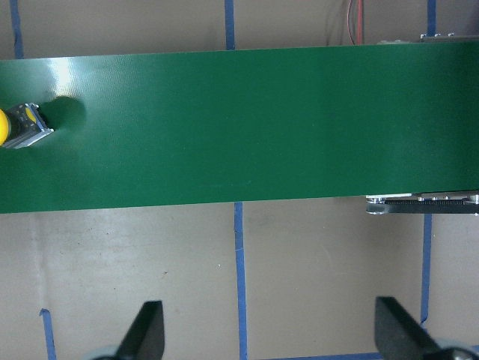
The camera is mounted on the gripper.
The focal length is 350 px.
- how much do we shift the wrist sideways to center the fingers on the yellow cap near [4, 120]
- Left 21.1 centimeters.
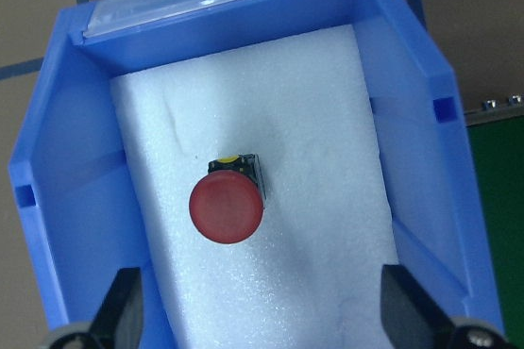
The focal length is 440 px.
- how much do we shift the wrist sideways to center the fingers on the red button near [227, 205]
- Left 1.2 centimeters.
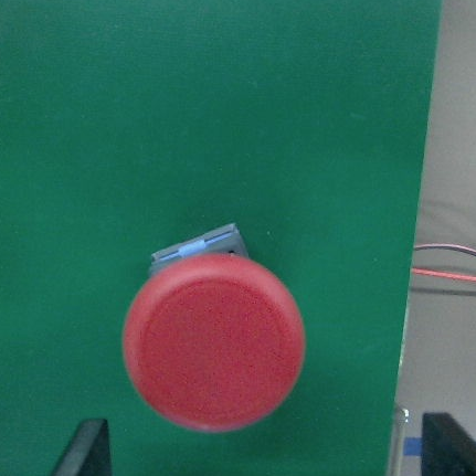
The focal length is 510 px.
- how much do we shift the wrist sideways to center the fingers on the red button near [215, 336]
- Left 1.4 centimeters.
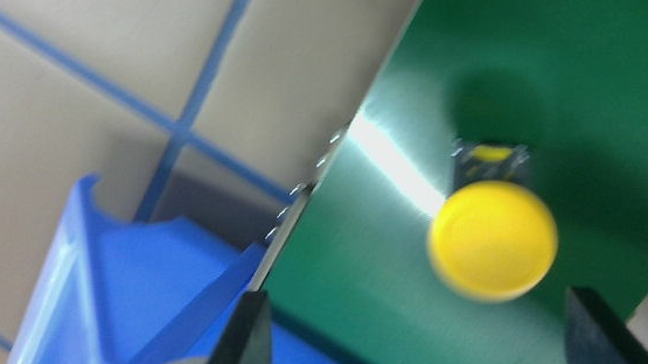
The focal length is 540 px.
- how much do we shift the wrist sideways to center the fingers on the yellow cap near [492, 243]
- Right 3.0 centimeters.
